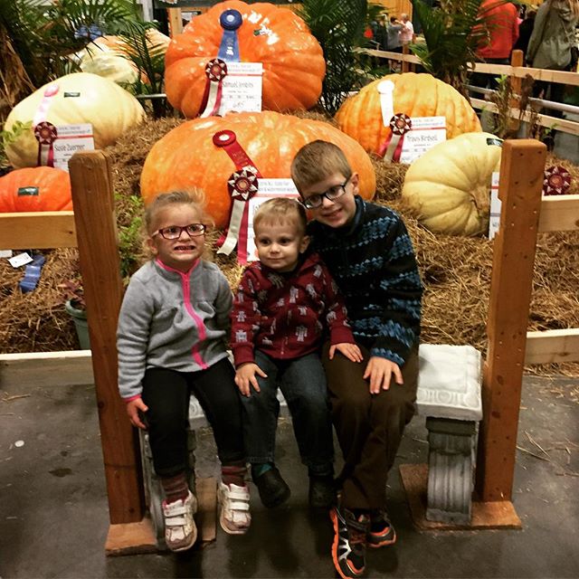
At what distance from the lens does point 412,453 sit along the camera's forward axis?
7.11ft

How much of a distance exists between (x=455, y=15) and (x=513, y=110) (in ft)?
4.65

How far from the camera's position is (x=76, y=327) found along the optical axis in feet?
8.21

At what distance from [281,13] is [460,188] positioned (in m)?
1.54

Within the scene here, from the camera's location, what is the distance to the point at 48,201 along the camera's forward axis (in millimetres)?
2838

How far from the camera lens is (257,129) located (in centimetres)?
262

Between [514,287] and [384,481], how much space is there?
2.01ft

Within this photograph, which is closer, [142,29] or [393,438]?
[393,438]

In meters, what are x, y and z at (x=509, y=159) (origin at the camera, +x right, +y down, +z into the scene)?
(0.55, -0.32, 1.53)

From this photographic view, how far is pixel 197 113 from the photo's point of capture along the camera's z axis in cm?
331

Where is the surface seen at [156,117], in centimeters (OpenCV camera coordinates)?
(-85, -111, 395)

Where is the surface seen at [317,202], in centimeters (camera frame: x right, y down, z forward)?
(7, -23, 159)

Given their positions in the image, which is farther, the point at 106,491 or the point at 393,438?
the point at 106,491

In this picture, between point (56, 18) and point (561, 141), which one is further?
point (561, 141)

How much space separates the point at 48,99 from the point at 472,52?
2.61m

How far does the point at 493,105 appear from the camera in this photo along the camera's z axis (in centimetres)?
493

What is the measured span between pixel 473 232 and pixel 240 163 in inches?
43.4

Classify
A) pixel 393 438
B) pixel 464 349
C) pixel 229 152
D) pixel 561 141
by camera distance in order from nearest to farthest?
pixel 393 438
pixel 464 349
pixel 229 152
pixel 561 141

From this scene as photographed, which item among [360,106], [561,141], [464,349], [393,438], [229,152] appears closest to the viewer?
[393,438]

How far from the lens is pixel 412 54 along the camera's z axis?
7.20 m

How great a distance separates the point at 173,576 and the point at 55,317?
1.35m

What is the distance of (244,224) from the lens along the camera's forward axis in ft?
8.25

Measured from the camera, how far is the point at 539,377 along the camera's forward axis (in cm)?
256
